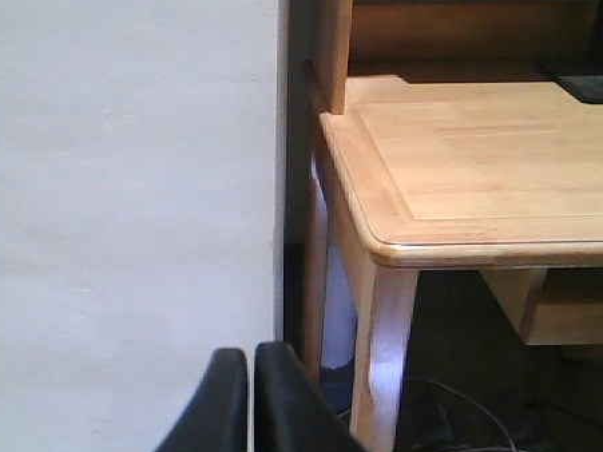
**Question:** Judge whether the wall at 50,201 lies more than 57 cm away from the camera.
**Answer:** Yep

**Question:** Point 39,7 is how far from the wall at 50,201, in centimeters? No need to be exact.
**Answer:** 24

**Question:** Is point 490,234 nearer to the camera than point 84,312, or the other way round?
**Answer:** point 490,234

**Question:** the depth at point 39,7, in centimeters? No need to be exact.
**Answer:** 69

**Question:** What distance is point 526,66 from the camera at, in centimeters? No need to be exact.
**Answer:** 96

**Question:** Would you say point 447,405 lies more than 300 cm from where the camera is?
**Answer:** Nope

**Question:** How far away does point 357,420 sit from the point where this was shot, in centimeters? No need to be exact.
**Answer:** 68

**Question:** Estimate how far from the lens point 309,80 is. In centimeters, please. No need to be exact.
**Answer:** 89

